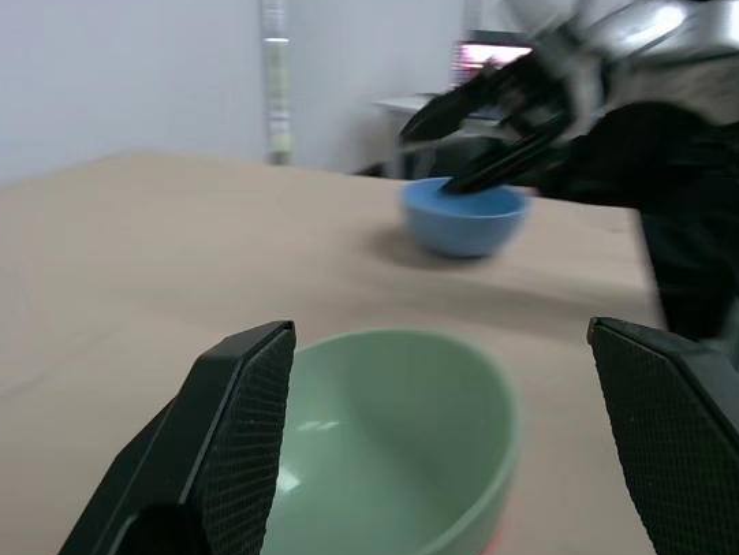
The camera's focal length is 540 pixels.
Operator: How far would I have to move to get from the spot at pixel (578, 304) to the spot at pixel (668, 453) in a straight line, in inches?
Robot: 13.8 inches.
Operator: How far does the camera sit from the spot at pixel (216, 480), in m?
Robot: 0.063 meters.
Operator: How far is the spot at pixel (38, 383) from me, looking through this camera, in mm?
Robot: 318 millimeters.
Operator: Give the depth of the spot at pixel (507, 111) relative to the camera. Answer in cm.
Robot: 33.5 centimeters.
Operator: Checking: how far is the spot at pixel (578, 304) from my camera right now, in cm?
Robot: 40.2 centimeters.
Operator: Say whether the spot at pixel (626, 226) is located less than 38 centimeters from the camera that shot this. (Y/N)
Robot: N.
